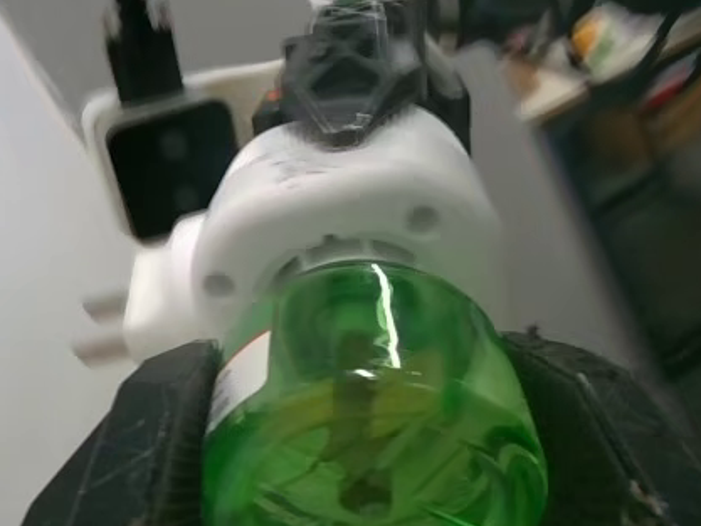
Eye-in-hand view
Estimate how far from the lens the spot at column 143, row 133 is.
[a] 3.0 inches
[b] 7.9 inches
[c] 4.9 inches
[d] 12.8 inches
[b] 7.9 inches
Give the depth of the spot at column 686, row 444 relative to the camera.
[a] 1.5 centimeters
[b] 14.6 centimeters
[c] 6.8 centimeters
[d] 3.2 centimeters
[c] 6.8 centimeters
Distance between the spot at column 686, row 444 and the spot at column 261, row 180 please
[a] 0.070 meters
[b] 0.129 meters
[a] 0.070 meters
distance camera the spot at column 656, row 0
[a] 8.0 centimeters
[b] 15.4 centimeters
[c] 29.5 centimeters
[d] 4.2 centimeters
[c] 29.5 centimeters
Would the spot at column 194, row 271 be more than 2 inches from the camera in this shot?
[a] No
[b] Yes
[b] Yes
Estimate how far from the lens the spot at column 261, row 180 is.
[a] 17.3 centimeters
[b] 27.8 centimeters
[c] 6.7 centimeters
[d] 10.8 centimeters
[d] 10.8 centimeters
